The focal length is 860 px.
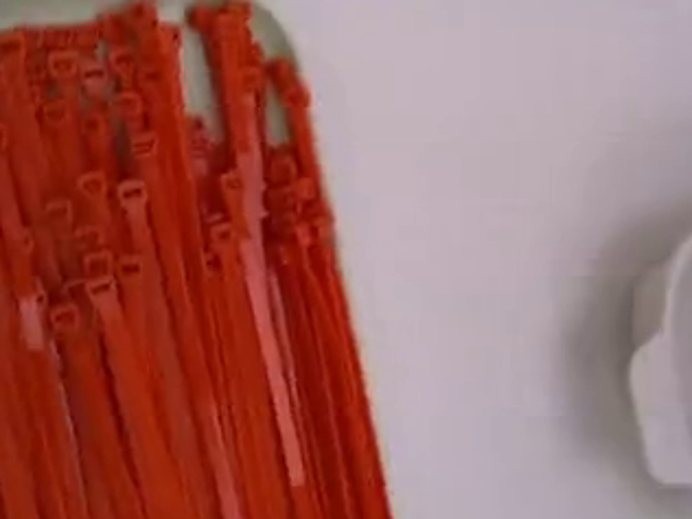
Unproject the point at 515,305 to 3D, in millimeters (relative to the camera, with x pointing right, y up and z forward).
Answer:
(73, -19, 371)

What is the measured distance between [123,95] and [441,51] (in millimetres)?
146

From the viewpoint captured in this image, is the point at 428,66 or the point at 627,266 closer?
the point at 428,66

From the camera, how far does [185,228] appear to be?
11.26 inches

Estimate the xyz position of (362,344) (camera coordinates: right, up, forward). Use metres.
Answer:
(0.006, -0.033, 0.333)

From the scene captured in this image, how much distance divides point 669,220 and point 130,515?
289 mm

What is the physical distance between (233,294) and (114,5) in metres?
0.108

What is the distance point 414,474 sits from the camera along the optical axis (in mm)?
339

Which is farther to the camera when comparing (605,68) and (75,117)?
(605,68)

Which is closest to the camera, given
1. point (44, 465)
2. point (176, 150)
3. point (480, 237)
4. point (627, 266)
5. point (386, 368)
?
point (44, 465)

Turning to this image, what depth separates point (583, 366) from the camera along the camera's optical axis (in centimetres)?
38.5

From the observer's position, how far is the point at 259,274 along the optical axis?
296 mm

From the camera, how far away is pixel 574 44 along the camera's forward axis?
402mm

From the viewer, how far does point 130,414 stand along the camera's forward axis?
0.273 m

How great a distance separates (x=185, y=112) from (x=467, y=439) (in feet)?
0.564

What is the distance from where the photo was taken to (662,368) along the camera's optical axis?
0.349 metres

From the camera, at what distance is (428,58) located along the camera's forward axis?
0.361 m

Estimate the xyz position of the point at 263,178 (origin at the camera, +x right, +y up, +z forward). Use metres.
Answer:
(-0.030, 0.030, 0.308)

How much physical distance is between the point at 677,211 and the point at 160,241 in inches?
10.54

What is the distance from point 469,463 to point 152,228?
0.163 meters

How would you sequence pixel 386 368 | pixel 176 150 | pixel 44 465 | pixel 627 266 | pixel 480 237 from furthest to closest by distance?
pixel 627 266 > pixel 480 237 > pixel 386 368 > pixel 176 150 > pixel 44 465

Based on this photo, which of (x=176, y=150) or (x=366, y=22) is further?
(x=366, y=22)

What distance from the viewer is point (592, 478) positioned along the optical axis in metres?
0.382
